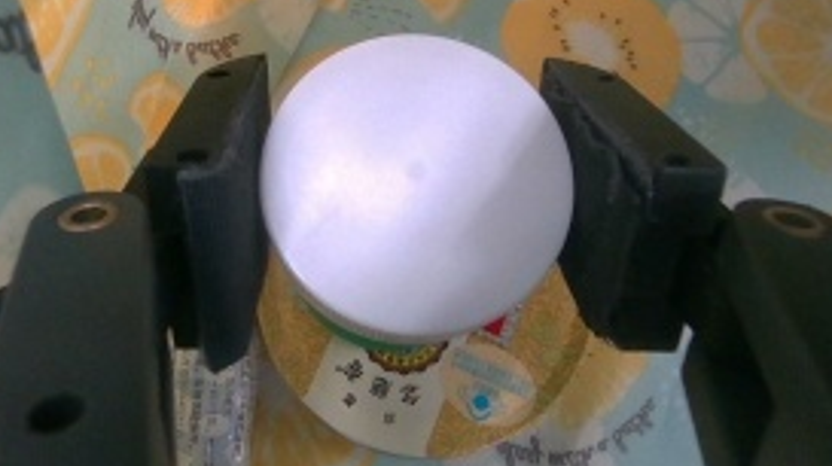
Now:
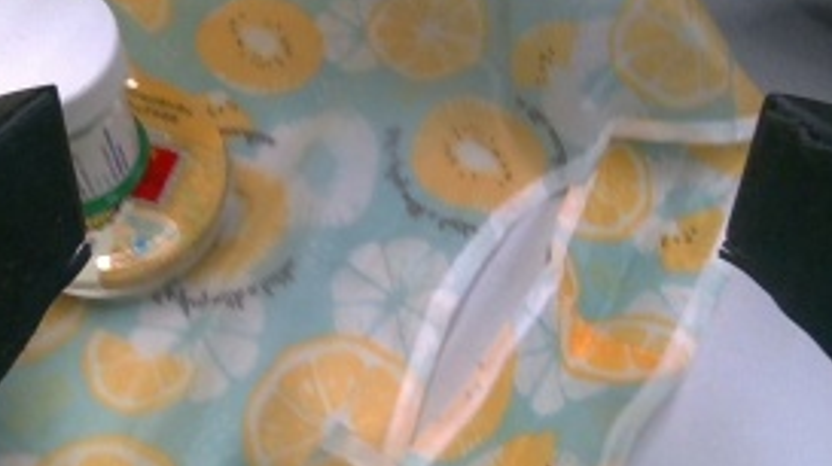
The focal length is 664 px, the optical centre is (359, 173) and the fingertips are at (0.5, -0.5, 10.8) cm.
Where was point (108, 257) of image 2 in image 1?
[436, 417]
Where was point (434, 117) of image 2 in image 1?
out of view
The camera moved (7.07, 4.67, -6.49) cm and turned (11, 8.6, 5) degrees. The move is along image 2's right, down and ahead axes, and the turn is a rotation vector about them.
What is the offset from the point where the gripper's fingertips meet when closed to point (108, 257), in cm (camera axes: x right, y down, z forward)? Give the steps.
In image 1: (436, 417)
Lens distortion: small
Without the rotation = (436, 417) rotated by (-11, -8.6, -5) degrees = (367, 568)
Shift in y = 568 - 257 = 311 px
Pixels from centre = 568 - 173 = 395 px
Depth = (focal length * move down - pixels from centre * move ahead) / shift = (664 * 4.67 - 395 * (-6.49)) / 311 = (3100.88 - (-2563.55)) / 311 = 5664.43 / 311 = 18.2 cm
Right of the camera = (x - centre x) * depth / focal length = (108 - 359) * 18.2 / 664 = -6.9 cm
Down from the camera = (y - centre y) * depth / focal length = (257 - 173) * 18.2 / 664 = 2.3 cm
From the fingertips = (right, down, depth) - fingertips = (-6.9, 2.3, 18.2) - (0.5, -0.5, 10.8) = (-7.4, 2.8, 7.4) cm
Between the fingers? no
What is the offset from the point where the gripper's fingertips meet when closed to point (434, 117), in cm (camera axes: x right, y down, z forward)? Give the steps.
In image 1: out of view, so can't triangulate
Depth by eye ~ 24.1 cm
Right of the camera = (x - centre x) * depth / focal length = (434 - 359) * 24.1 / 664 = 2.7 cm
Down from the camera = (y - centre y) * depth / focal length = (117 - 173) * 24.1 / 664 = -2.0 cm
From the fingertips = (right, down, depth) - fingertips = (2.7, -2.0, 24.1) - (0.5, -0.5, 10.8) = (2.2, -1.5, 13.3) cm
Between the fingers? no
